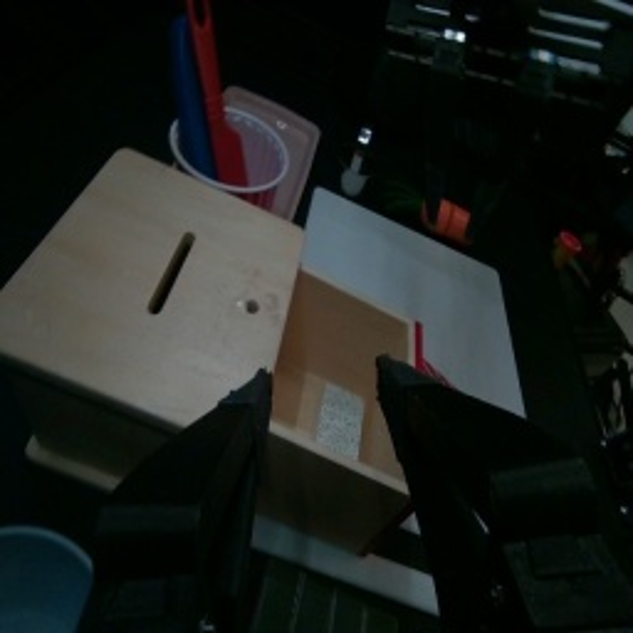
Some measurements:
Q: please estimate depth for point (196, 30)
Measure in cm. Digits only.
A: 30.2
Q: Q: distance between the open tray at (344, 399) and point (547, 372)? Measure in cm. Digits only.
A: 28.4
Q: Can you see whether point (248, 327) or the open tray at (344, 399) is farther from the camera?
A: open tray at (344, 399)
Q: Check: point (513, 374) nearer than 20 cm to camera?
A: nope
